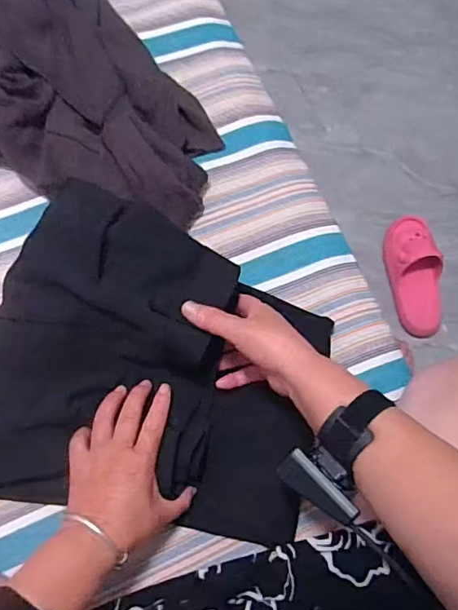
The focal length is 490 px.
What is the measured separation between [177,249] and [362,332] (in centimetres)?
22.2

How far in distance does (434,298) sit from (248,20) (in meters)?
0.942

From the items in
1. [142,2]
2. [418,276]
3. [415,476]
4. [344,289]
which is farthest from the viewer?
[418,276]

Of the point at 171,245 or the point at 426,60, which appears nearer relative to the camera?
the point at 171,245

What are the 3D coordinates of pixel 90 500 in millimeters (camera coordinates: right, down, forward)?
(-119, 169, 421)

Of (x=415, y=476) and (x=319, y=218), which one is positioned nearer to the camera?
(x=415, y=476)

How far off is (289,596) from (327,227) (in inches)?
15.53

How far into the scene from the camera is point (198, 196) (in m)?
0.571

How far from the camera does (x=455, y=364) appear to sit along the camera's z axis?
0.469 metres

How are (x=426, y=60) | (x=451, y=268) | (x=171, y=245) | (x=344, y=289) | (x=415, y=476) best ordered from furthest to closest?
(x=426, y=60)
(x=451, y=268)
(x=344, y=289)
(x=171, y=245)
(x=415, y=476)

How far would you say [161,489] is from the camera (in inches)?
17.16

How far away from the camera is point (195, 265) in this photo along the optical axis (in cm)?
46.3

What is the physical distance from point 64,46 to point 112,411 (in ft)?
1.422

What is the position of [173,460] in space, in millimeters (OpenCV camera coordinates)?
(-50, 142, 444)

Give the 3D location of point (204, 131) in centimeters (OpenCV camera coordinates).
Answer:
(-2.8, -20.8, 61.4)

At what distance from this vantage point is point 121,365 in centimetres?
49.5

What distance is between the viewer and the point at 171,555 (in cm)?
46.3

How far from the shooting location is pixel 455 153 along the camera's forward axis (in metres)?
1.279

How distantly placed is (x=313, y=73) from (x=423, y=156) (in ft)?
1.204

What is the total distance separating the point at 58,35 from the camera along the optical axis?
2.010 feet

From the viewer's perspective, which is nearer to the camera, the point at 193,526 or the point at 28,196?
the point at 193,526

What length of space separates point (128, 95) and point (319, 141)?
80.7cm

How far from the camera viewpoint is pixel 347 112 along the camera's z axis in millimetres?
1335
